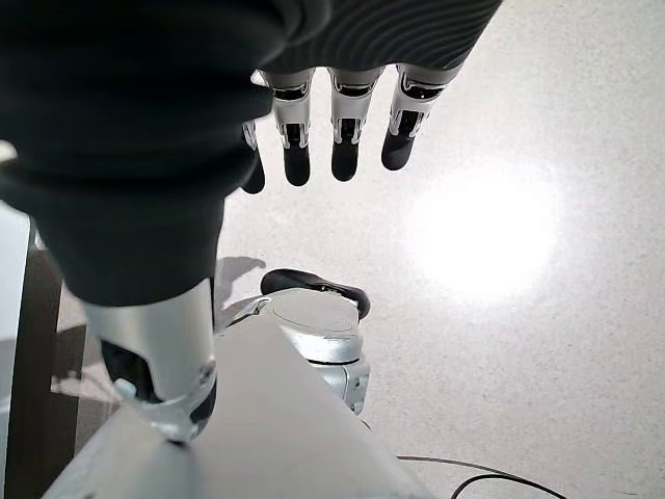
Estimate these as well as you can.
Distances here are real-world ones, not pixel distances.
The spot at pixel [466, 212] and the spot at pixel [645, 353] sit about 38 centimetres from each other.
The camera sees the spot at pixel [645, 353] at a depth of 54 centimetres.
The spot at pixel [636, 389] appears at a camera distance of 54 centimetres.
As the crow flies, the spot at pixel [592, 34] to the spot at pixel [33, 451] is 128 centimetres.
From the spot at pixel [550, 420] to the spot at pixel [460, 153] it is 50 centimetres.
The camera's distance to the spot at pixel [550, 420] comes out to 56 centimetres.
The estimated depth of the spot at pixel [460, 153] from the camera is 60 centimetres.
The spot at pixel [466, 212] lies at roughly 60 centimetres from the camera.
